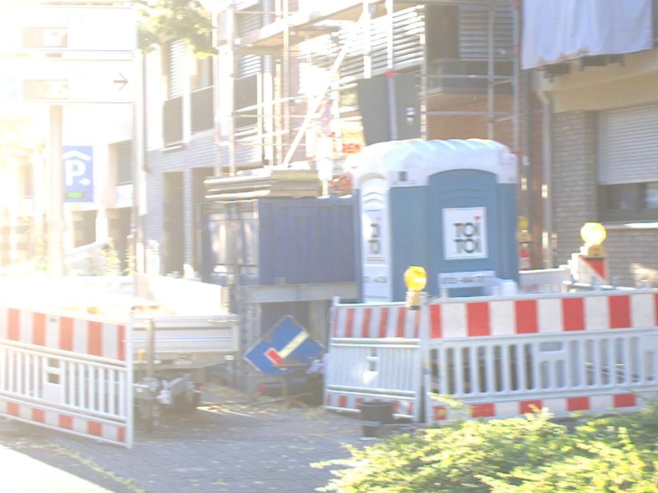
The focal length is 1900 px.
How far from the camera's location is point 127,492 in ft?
38.9

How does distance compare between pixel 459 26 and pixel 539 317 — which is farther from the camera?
pixel 459 26

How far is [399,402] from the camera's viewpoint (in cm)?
1539

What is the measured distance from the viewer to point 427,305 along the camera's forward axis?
1581cm

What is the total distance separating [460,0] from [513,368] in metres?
9.08

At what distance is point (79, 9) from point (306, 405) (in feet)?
19.4

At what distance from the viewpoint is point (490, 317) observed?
46.7 ft

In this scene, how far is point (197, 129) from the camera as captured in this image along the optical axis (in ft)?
129

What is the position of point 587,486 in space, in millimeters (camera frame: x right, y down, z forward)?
(966, 893, 7121)

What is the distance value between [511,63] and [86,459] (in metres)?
11.1

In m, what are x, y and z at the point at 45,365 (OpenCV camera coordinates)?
(-2.20, 0.92, 14.80)

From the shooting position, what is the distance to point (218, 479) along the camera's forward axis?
1216cm

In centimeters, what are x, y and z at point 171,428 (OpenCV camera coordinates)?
(-124, 143, 1502)

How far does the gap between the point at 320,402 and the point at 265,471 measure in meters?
4.80

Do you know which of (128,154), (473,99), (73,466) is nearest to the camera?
(73,466)

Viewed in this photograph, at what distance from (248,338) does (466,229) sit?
2093mm

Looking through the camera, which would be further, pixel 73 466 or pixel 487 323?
pixel 487 323

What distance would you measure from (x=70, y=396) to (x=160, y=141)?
27.7 m

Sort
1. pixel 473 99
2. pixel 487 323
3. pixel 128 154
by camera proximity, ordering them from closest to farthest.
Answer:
1. pixel 487 323
2. pixel 473 99
3. pixel 128 154

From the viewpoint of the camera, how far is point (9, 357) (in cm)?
1523

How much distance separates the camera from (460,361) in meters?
14.2

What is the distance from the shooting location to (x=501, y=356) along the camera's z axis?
15.0m

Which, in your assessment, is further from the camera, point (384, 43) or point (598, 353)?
point (384, 43)
